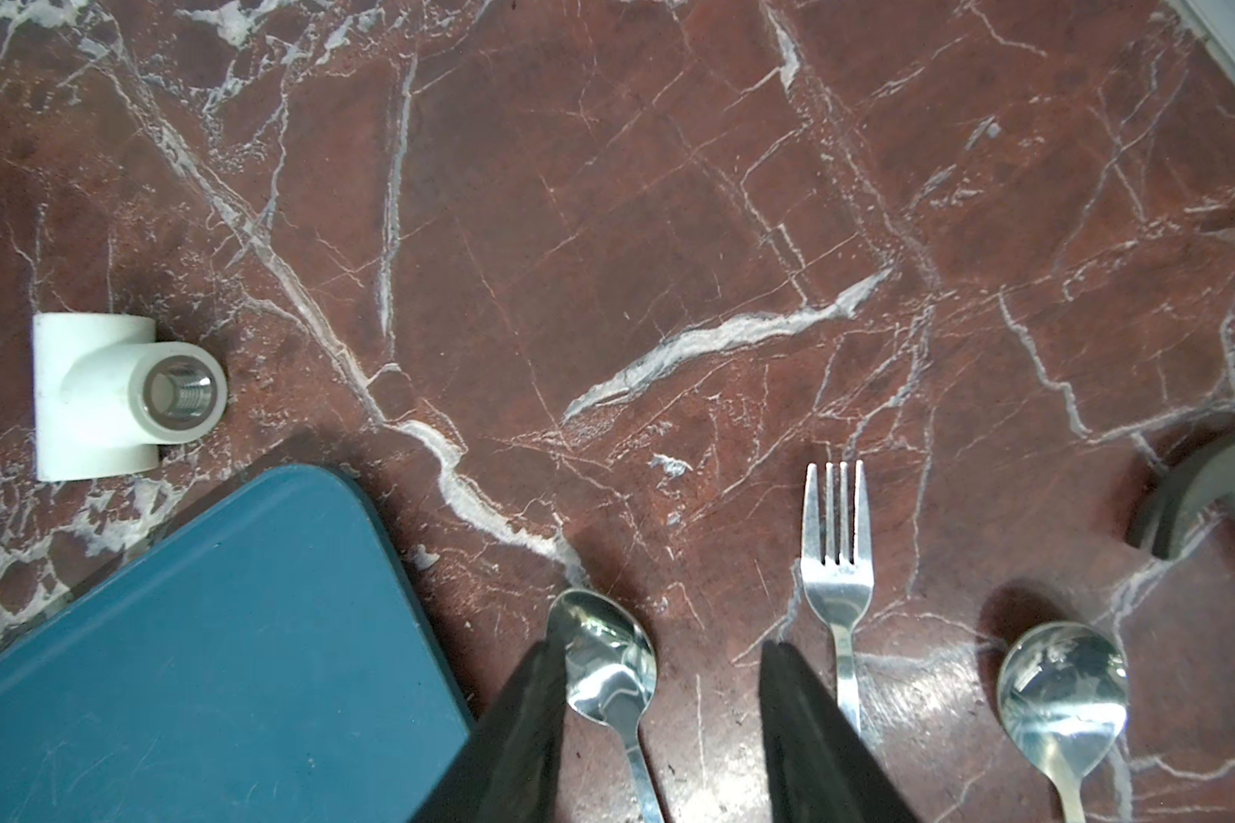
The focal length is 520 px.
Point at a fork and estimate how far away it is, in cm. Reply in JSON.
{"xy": [836, 568], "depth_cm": 18.1}
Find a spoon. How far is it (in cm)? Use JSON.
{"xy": [1063, 677], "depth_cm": 15.4}
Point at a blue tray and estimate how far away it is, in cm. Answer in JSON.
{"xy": [236, 696], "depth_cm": 20.9}
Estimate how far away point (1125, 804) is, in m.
0.166
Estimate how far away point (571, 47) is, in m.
0.210
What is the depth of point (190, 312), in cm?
23.1
